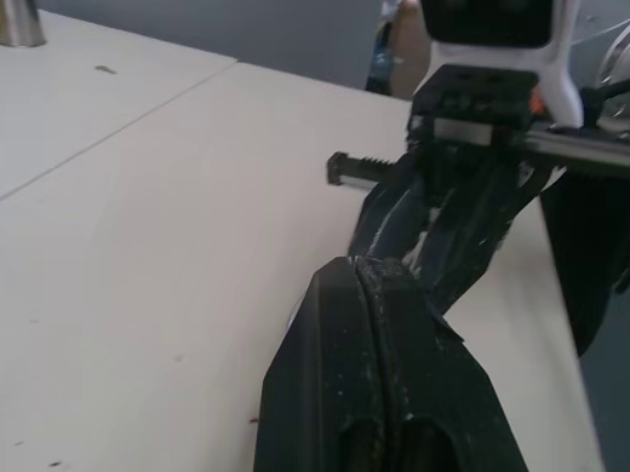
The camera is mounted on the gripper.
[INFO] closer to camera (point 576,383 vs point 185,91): point 576,383
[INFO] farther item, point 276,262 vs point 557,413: point 276,262
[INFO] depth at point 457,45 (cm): 15.3
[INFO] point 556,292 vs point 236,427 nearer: point 236,427
